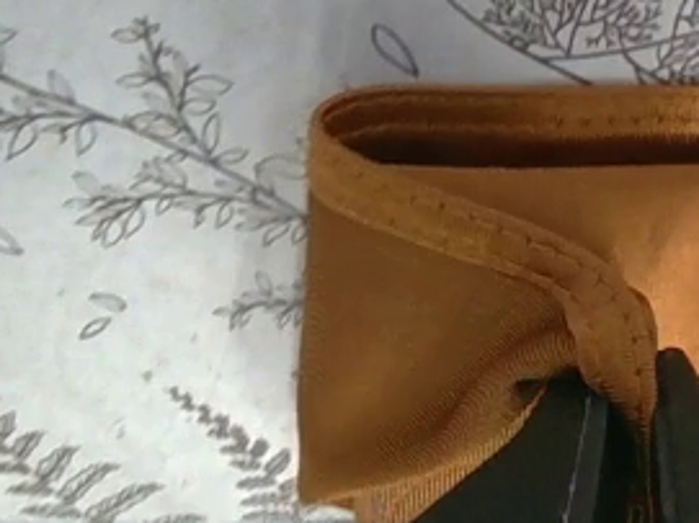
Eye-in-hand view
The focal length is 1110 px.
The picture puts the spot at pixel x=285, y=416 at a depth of 19cm.
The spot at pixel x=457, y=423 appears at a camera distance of 15cm.
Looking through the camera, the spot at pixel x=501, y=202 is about 15cm away.
